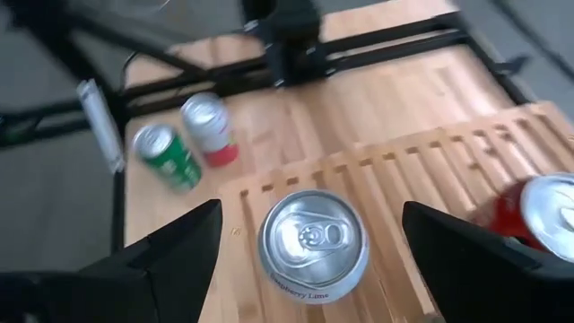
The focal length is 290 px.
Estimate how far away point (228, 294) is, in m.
0.26
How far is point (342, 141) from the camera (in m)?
0.52
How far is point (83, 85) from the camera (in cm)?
47.2
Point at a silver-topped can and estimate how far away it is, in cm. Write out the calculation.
Location: (312, 241)
Edge pixels: (267, 213), (360, 278)
Size in the image = sqrt((360 - 267)**2 + (278 - 213)**2) = 113 px
True size ~ 6.3 cm
Depth = focal length * true size / size in the image = 290 * 6.3 / 113 = 16.2 cm
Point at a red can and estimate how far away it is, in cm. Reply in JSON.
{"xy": [538, 211], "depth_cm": 15.9}
